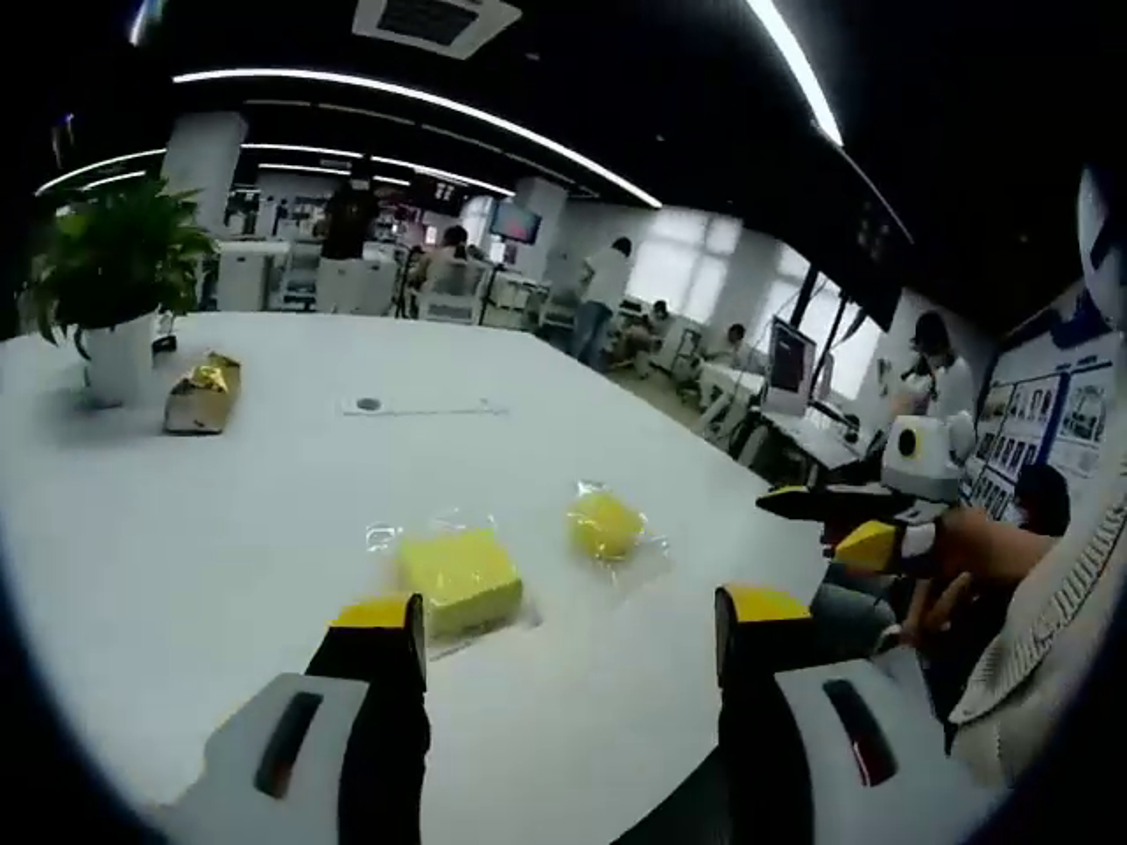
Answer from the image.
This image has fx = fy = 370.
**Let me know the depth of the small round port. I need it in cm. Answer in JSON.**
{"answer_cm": 51.6}

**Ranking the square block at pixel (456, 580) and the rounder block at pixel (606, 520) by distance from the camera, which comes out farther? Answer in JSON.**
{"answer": "rounder block"}

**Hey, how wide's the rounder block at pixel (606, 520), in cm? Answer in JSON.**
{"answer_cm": 8.3}

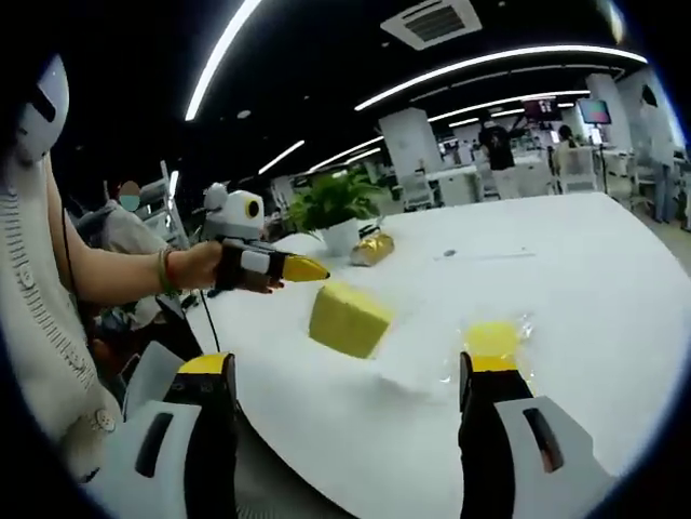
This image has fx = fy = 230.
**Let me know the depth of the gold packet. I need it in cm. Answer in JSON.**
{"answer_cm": 70.9}

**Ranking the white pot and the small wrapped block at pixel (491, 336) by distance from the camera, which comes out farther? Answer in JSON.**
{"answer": "white pot"}

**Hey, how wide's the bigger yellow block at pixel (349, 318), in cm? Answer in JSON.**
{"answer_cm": 8.1}

